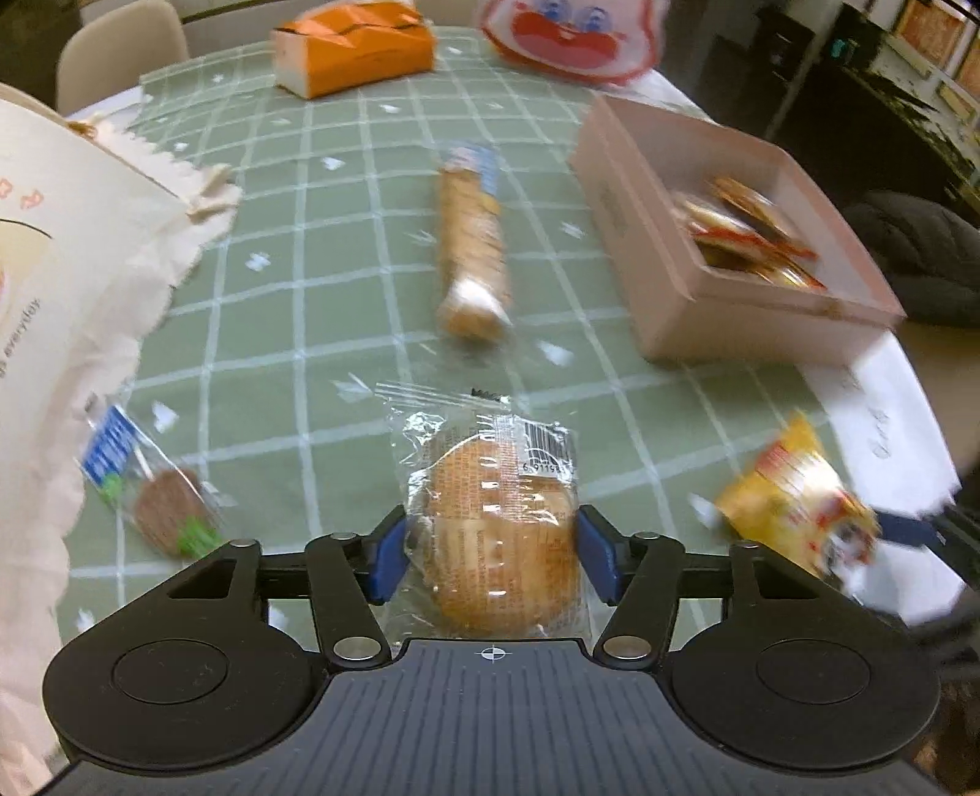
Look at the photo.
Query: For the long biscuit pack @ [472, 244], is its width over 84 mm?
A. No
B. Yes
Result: A
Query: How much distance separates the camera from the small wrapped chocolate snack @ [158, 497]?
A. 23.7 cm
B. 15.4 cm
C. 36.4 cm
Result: B
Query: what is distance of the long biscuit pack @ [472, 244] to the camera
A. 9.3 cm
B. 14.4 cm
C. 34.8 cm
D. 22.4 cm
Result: D
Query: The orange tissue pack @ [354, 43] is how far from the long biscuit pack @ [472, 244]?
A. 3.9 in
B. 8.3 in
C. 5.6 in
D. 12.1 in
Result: D
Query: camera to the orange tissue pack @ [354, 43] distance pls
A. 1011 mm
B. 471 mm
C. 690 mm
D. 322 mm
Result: D
